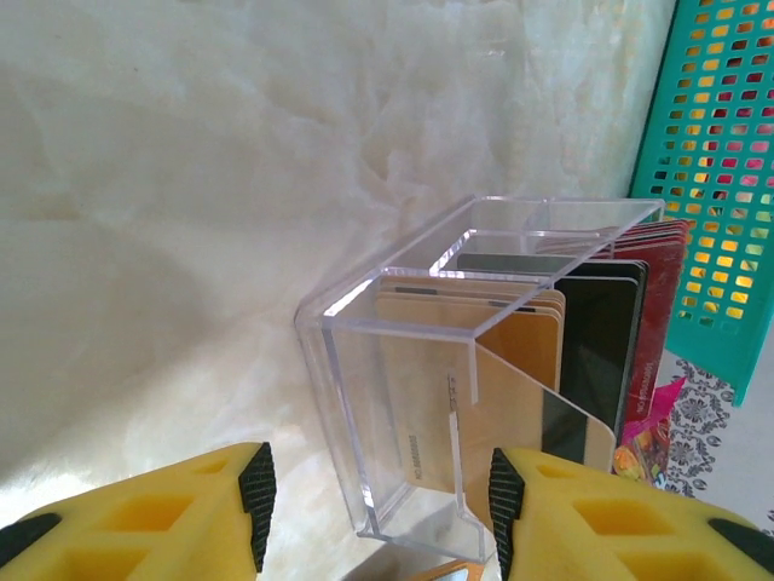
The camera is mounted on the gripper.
If the hand keeps moving straight where it points, how far until the fingertips are level with the tilted tan card at (532, 418) in m? Round it. Number only.

0.03

To get my fingers lined up with the tilted tan card at (532, 418), which way and how far do I move sideways in m? Round it.

0.04 right

